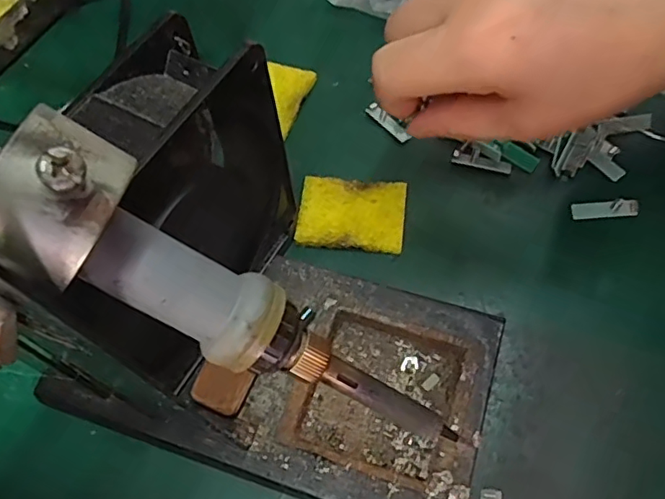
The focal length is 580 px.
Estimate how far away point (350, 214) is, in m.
0.304
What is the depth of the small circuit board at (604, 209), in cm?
30.0
